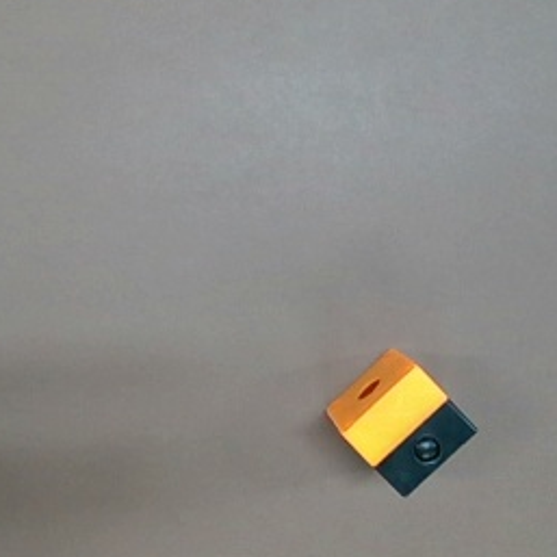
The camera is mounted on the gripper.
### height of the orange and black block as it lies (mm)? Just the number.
78

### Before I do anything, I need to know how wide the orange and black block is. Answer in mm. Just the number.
73

